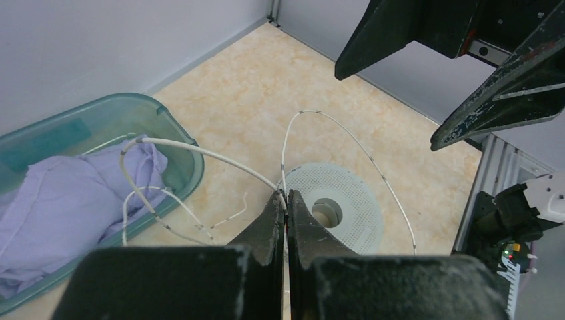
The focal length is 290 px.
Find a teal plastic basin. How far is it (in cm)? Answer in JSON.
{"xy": [122, 116], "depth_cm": 53.3}
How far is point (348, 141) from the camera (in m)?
0.674
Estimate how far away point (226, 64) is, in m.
0.734
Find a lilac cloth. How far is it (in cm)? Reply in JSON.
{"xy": [61, 211], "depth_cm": 39.0}
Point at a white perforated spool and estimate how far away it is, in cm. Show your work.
Pixel: (322, 180)
Opposite edges: (302, 164), (380, 240)
Apparent size = sqrt((380 - 302)^2 + (240 - 164)^2) = 109 px
Real size ≈ 18.7 cm
Depth = focal length * real size / apparent size = 290 * 18.7 / 109 = 49.8 cm
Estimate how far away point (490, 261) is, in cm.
55.8
